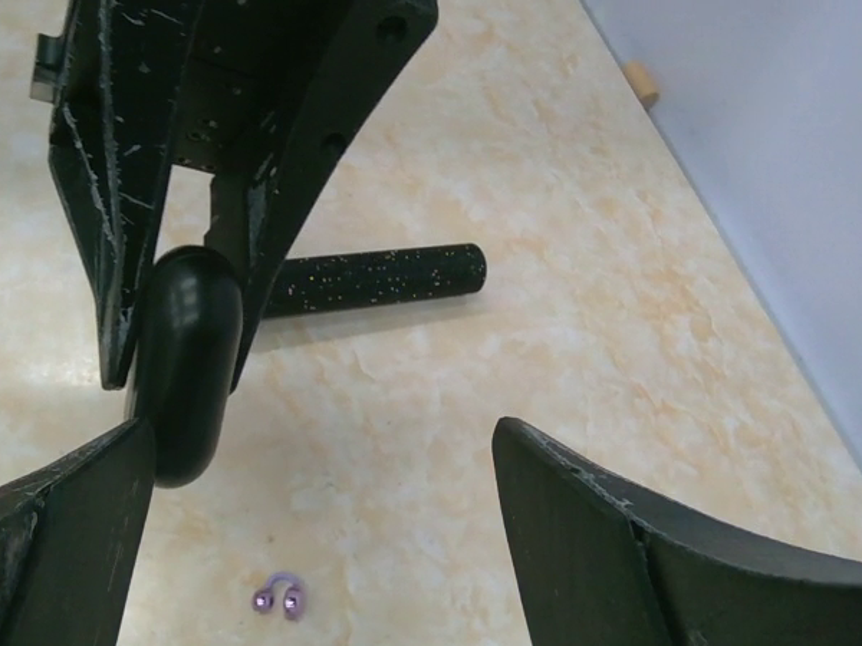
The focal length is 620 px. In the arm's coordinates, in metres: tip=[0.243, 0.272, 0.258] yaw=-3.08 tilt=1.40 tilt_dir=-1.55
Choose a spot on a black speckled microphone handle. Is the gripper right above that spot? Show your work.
Black speckled microphone handle: pixel (377, 279)
Spot straight below the gripper: (223, 591)
Offset right in the picture ~ 0.084 m
Offset up in the picture ~ 0.207 m
Picture right, in the arm's axes = (cos(yaw), sin(yaw)) = (cos(-3.08), sin(-3.08)) = (-0.998, -0.062)
Picture up, in the arm's axes = (-sin(yaw), cos(yaw)) = (0.062, -0.998)
Move = offset right * picture right + offset up * picture up = 0.084 * (-0.998, -0.062) + 0.207 * (0.062, -0.998) = (-0.071, -0.212) m
Target = tip + move = (0.243, 0.272) + (-0.071, -0.212) = (0.172, 0.060) m
Length of the move = sqrt((-0.071)**2 + (-0.212)**2) = 0.224 m
Lined up (within 0.02 m)? 0.224 >= 0.02, so no
